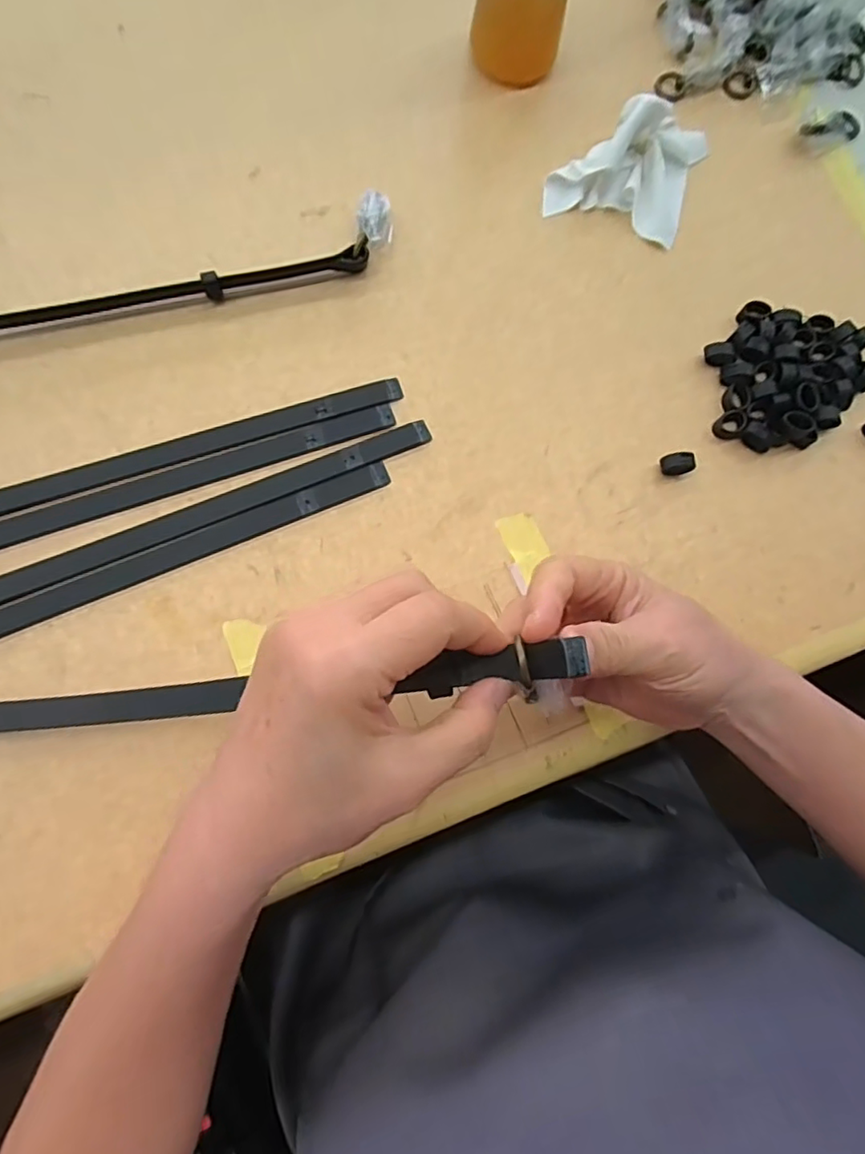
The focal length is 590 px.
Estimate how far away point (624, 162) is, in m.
0.404
